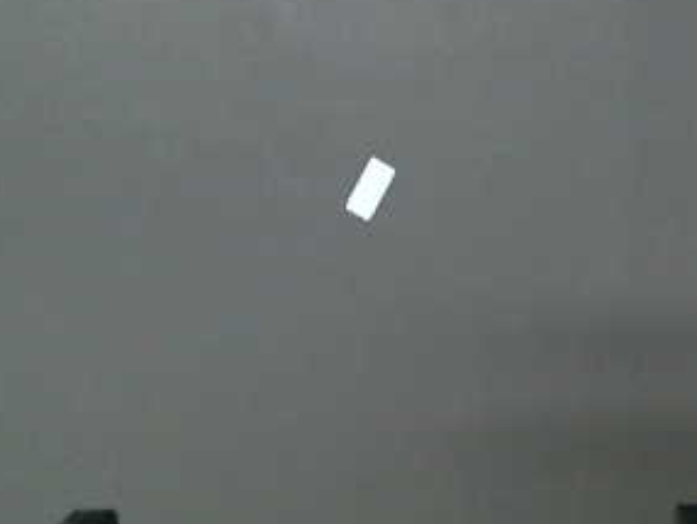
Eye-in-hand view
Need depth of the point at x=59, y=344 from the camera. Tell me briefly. From the lens, the point at x=59, y=344 is about 65.2 cm away.
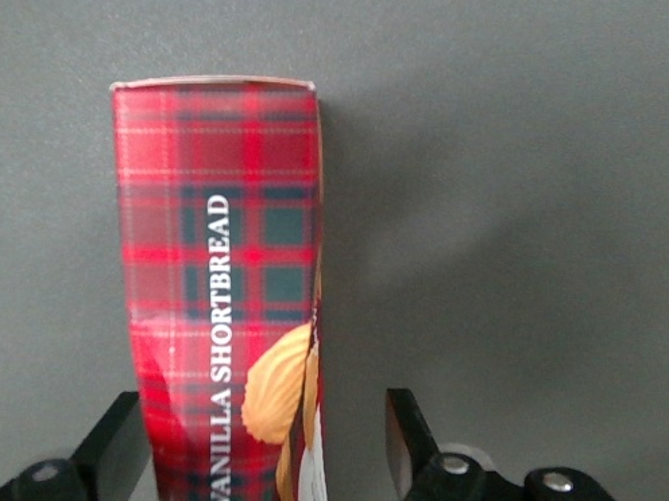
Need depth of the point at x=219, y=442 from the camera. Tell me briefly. From the lens, the point at x=219, y=442 is about 11.5 cm away.
